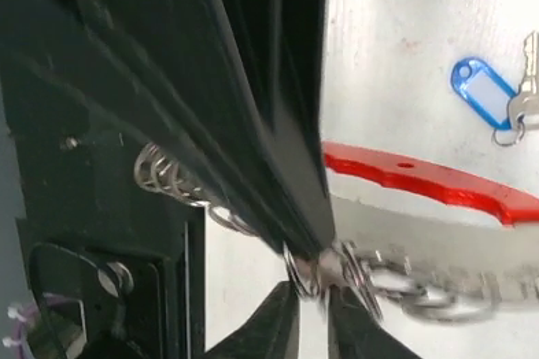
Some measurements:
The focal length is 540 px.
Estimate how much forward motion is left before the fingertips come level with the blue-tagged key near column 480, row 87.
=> 17.7 centimeters
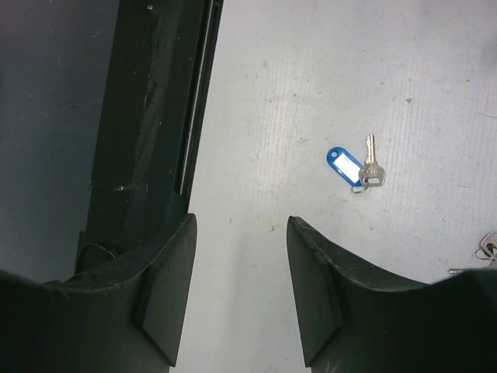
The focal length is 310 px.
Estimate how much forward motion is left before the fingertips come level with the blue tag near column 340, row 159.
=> 14.2 centimeters
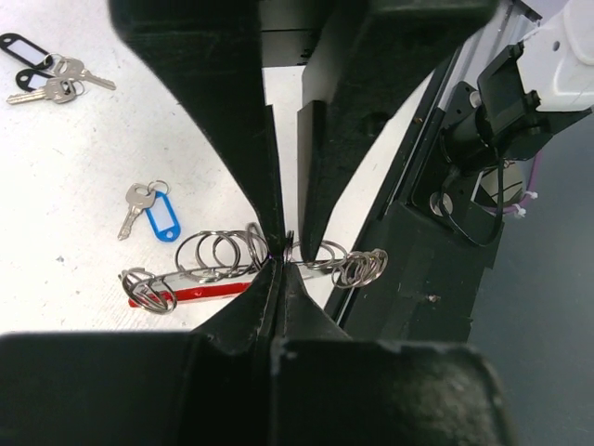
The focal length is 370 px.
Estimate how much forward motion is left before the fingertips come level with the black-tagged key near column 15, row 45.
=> 24.9 centimeters
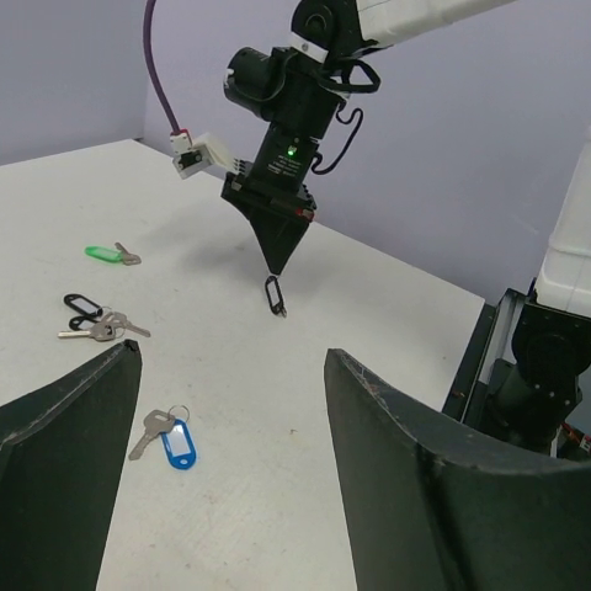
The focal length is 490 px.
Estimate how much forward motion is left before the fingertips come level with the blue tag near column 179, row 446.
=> 7.3 centimeters
